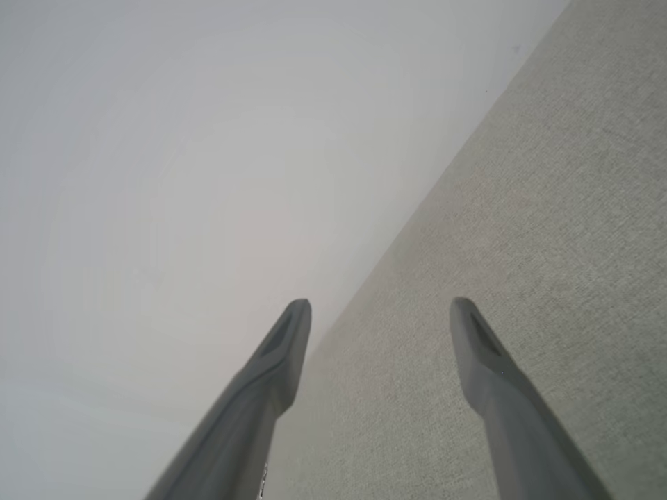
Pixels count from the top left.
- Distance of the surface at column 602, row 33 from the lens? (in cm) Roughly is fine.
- Roughly 23 centimeters from the viewpoint.
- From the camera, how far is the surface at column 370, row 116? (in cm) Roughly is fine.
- Roughly 54 centimeters.
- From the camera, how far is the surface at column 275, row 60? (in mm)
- Close to 505 millimeters.
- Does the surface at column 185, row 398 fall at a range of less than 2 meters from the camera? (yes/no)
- yes
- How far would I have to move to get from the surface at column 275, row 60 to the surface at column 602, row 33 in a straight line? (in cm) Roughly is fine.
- My estimate is 41 centimeters.
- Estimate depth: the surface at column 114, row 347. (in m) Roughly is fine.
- I'd estimate 0.85 meters.
